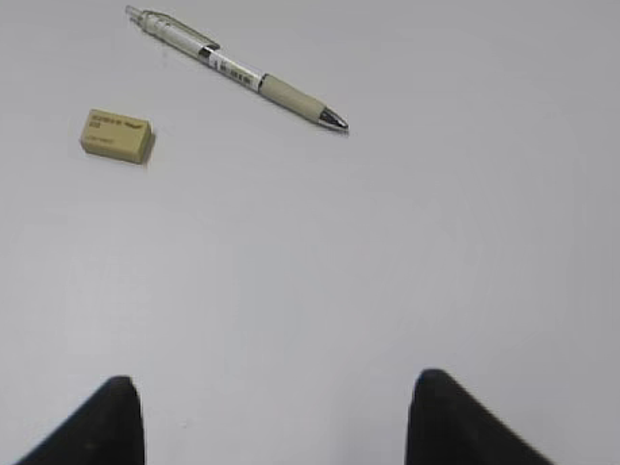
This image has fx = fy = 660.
Operator: For someone facing the lens head-on, which arm, right or left, could reach the eraser without crossing their body?
Robot: right
Operator: Someone who gets it wrong says the eraser is on which side of the gripper in the camera view, right or left?
Robot: right
